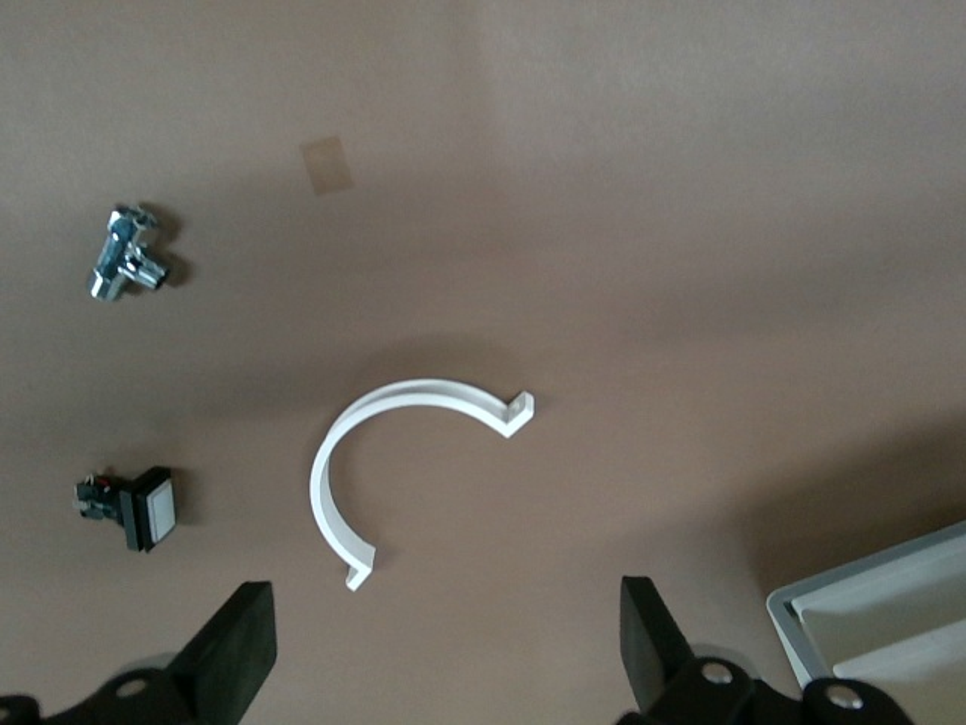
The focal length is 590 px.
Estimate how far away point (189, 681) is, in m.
0.112
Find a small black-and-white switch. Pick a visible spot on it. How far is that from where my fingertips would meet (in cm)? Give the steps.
Where the fingertips would meet: at (451, 590), depth ≈ 16.4 cm
Small black-and-white switch: at (135, 506), depth ≈ 38.9 cm
Forward = object depth − fingertip depth = 38.9 − 16.4 = 22.5 cm
Right of the fingertips ≈ -22.6 cm
Down from the fingertips ≈ 3.0 cm
Total distance = √(forward² + right² + down²) = √(22.5² + (-22.6)² + 3.0²) = 32.0 cm
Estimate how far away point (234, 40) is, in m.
0.311
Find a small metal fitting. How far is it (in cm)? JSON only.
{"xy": [126, 262], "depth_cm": 33.9}
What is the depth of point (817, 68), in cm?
32.8
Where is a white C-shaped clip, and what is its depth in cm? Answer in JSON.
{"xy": [346, 426], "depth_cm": 38.3}
